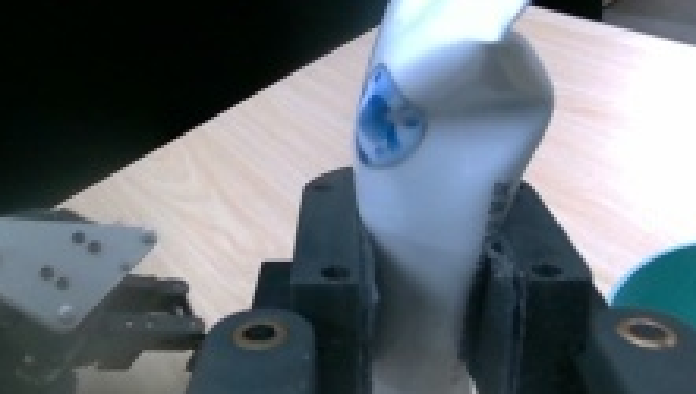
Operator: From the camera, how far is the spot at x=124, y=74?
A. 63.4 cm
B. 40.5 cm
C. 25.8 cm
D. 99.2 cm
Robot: D
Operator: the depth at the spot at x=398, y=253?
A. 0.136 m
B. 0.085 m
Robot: B
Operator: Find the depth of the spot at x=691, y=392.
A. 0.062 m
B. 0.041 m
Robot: A
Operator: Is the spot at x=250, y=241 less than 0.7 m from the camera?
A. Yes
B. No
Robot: A
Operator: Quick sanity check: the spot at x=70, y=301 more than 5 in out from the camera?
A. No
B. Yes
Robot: B
